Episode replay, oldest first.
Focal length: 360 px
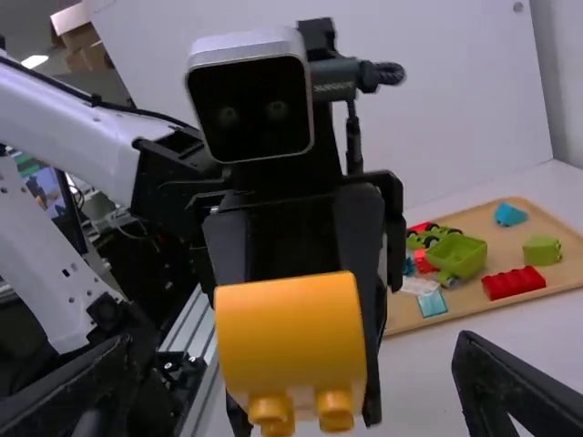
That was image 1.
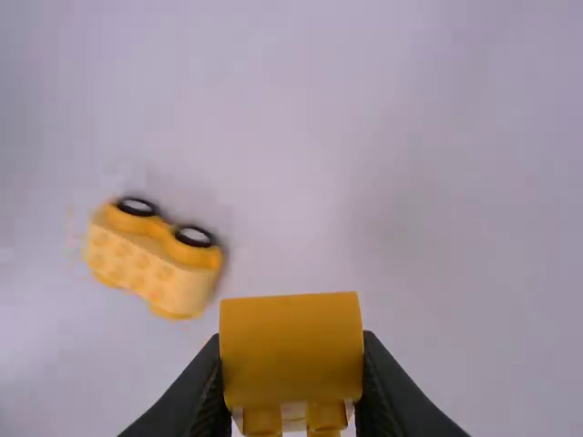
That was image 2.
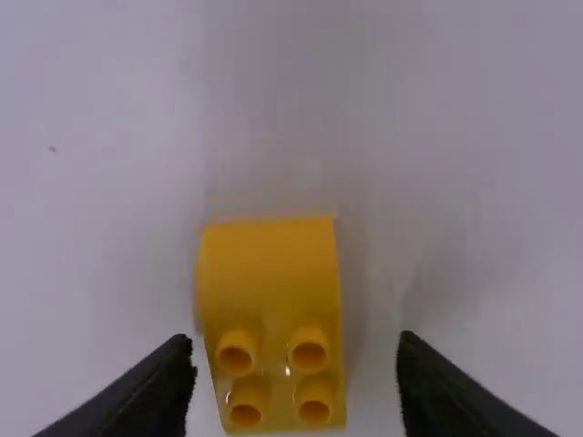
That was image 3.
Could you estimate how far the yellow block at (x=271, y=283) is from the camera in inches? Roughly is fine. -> ~3 inches
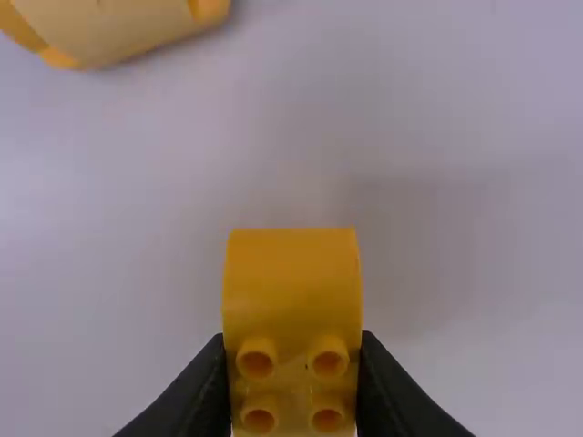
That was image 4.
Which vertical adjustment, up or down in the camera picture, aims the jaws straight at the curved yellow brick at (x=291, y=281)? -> up
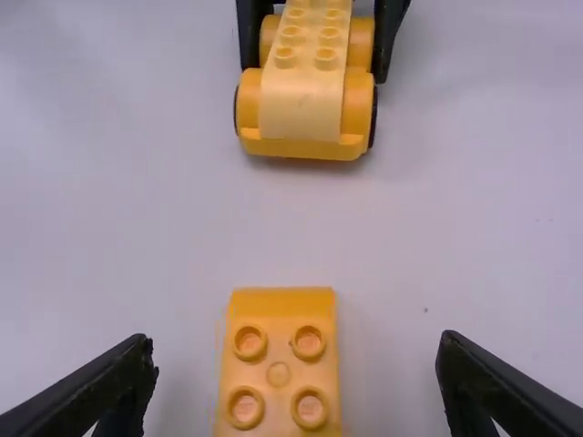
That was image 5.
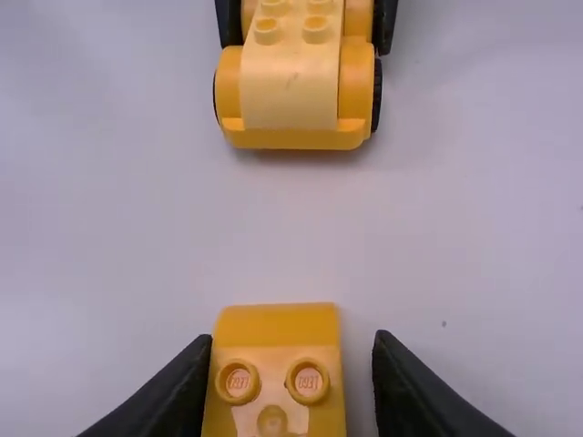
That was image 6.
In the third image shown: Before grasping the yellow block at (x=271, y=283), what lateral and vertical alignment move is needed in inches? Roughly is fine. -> left by 0 inches / up by 1 inch
